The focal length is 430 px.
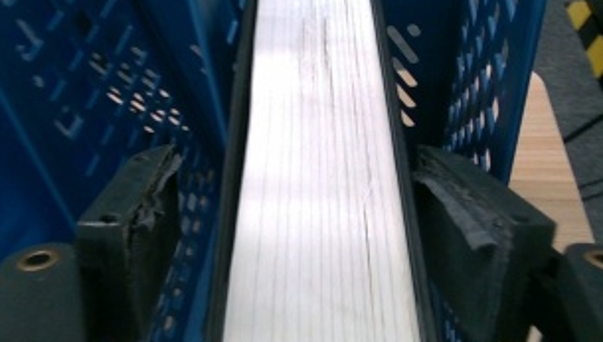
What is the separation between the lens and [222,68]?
0.112 m

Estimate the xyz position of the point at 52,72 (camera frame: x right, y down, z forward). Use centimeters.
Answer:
(-10.1, -4.0, 16.2)

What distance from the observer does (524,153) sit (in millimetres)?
330

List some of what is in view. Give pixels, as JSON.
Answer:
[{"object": "black book", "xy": [325, 178]}]

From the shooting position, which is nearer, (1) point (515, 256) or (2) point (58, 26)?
(1) point (515, 256)

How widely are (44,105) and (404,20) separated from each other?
0.172 meters

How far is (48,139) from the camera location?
0.161 metres

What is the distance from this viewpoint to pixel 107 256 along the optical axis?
6.7 centimetres

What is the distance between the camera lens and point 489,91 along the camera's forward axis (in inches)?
5.84

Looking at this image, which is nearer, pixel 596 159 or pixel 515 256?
pixel 515 256

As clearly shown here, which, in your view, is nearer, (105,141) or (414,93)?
(105,141)

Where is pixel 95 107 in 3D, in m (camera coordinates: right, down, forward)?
(-0.096, -0.029, 0.190)

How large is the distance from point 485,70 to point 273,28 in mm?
83

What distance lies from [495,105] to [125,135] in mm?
169

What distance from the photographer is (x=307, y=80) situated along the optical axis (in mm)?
96

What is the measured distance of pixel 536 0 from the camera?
0.330 ft

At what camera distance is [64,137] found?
0.170m

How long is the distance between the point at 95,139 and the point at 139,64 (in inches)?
2.16
